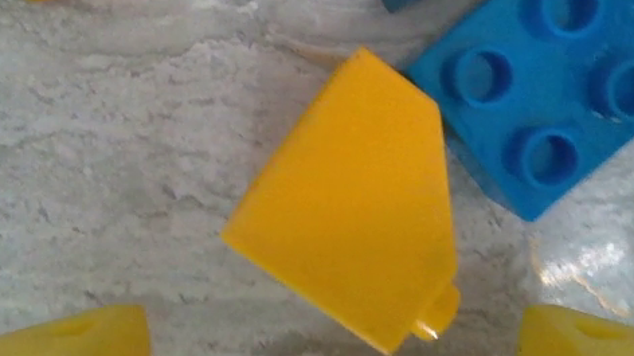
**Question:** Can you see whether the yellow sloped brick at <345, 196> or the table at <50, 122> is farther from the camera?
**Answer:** The table

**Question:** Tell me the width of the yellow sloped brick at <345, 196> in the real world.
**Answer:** 2.8 cm

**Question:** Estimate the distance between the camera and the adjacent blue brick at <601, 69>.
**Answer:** 7.9 cm

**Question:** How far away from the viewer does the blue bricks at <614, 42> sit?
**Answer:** 7.9 cm

